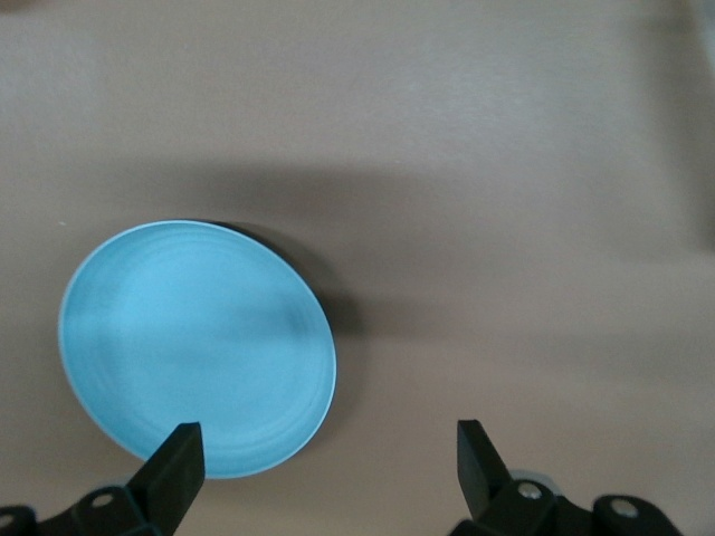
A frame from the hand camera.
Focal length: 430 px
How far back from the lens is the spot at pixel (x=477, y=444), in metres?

0.128 metres

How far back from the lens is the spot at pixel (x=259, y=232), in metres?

0.295 metres

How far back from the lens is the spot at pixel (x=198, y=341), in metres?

0.321 metres

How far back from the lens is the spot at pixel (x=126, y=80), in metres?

0.274 metres

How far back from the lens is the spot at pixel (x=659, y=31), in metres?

0.241 metres

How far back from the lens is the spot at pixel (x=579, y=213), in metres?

0.272 metres

